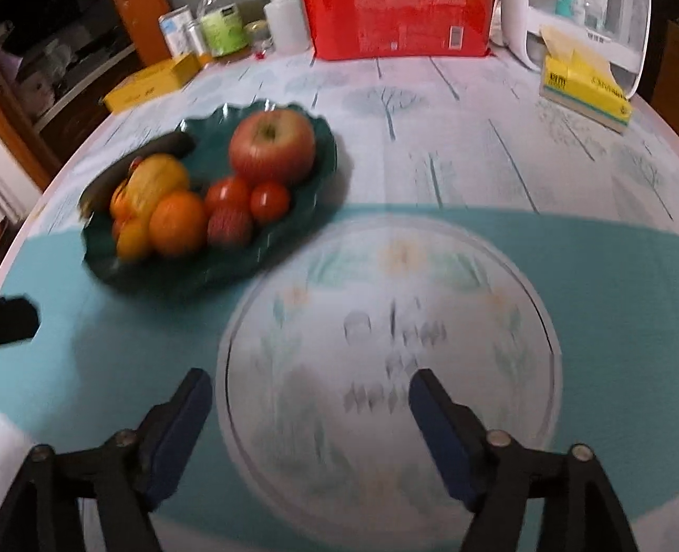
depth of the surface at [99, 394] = 16.8 centimeters
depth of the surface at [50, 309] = 21.6 centimeters
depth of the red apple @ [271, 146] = 20.3 centimeters
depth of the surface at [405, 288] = 19.2 centimeters
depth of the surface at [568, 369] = 15.0 centimeters
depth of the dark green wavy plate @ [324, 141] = 24.8 centimeters
